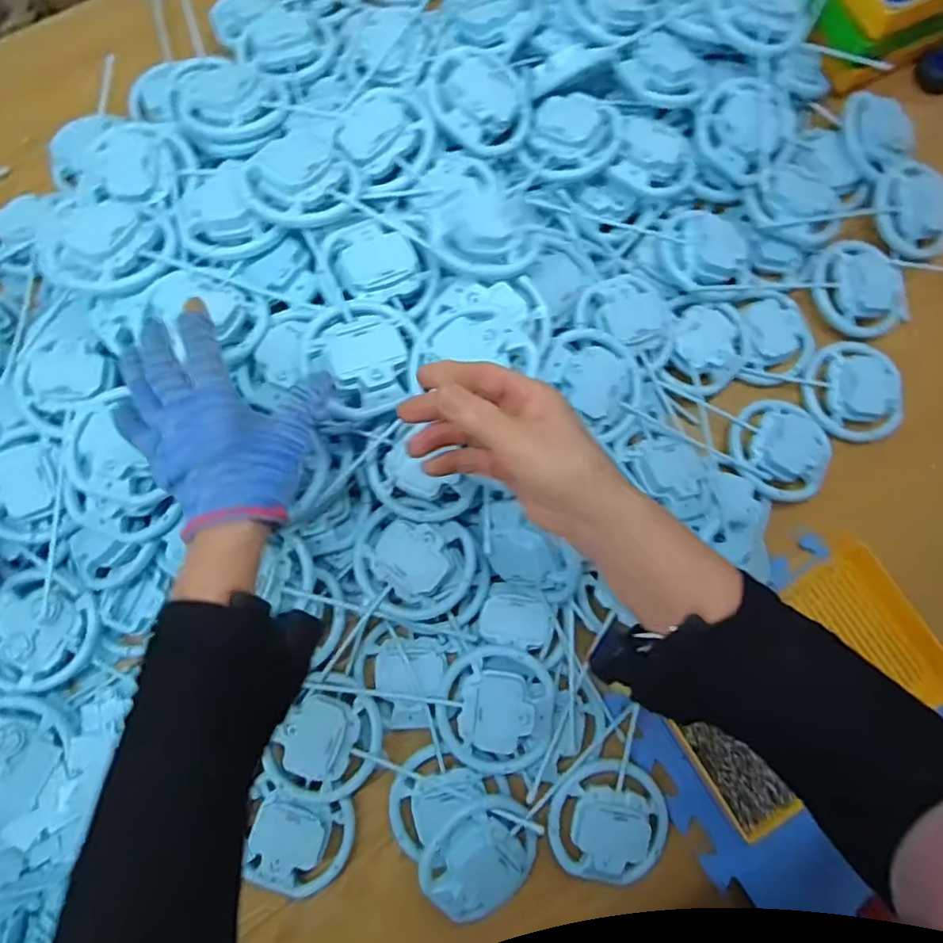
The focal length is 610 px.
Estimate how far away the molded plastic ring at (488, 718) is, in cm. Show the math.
Edges: (495, 645), (495, 775)
Physical span ≈ 11.2 cm
Apparent span = 775 - 645 = 130 px
Depth = focal length × physical span / apparent span = 610 × 11.2 / 130 = 52.6 cm
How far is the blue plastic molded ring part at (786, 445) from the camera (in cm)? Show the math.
Edges: (727, 450), (832, 450)
Physical span ≈ 10.4 cm
Apparent span = 832 - 727 = 105 px
Depth = focal length × physical span / apparent span = 610 × 10.4 / 105 = 60.4 cm
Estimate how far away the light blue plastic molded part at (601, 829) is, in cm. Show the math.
Edges: (609, 758), (609, 884)
Physical span ≈ 10.9 cm
Apparent span = 884 - 758 = 126 px
Depth = focal length × physical span / apparent span = 610 × 10.9 / 126 = 52.8 cm
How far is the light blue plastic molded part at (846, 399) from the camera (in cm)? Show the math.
Edges: (800, 392), (903, 392)
Physical span ≈ 10.6 cm
Apparent span = 903 - 800 = 103 px
Depth = focal length × physical span / apparent span = 610 × 10.6 / 103 = 62.8 cm
